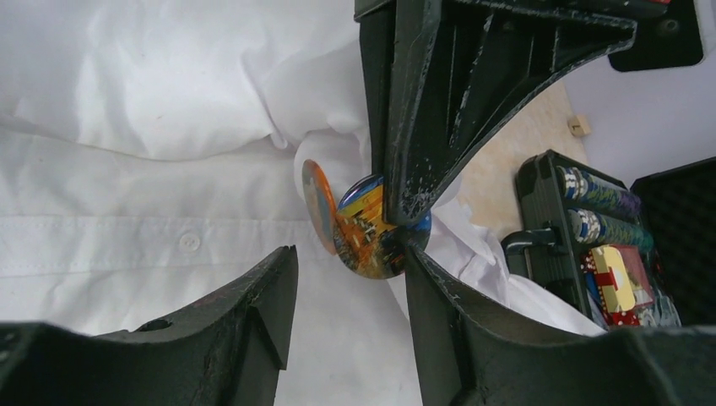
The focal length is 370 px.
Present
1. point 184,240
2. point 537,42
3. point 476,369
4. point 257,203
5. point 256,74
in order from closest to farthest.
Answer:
point 476,369
point 537,42
point 184,240
point 257,203
point 256,74

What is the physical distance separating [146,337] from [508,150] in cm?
47.4

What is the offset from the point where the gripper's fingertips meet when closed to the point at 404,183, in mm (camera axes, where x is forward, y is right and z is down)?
(-13, 21, -28)

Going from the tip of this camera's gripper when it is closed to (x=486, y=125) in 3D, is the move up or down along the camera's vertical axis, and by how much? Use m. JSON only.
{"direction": "up", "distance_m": 0.052}

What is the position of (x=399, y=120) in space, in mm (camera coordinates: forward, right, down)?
(128, 14, -30)

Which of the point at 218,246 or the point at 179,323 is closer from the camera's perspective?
the point at 179,323

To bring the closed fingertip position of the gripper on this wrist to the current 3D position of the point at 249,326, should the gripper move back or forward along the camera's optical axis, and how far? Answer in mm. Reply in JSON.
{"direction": "back", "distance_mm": 64}

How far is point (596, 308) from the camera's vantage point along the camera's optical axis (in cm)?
37.2

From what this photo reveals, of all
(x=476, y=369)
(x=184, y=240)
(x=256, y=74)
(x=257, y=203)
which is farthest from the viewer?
(x=256, y=74)

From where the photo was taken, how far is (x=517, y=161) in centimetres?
47.1

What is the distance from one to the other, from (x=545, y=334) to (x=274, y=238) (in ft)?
0.66

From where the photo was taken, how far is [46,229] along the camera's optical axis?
17.6 cm

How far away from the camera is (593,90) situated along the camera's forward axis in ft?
1.99

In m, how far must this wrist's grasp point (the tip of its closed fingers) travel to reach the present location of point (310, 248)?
0.12

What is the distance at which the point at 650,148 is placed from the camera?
1.764 feet

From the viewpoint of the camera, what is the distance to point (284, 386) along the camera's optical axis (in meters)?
0.23

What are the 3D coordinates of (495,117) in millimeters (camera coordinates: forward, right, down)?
(142, 53, -34)

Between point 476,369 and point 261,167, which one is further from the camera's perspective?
point 261,167

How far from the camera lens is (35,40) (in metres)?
0.20

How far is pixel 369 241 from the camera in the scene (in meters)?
0.14

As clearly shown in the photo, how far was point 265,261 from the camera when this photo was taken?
125mm

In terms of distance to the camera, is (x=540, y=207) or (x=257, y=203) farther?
(x=540, y=207)

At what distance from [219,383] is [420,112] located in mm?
102

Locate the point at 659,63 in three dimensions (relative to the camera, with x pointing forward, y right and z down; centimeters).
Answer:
(17.7, 14.7, -6.9)

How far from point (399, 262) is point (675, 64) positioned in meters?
0.16

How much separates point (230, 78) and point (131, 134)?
76mm
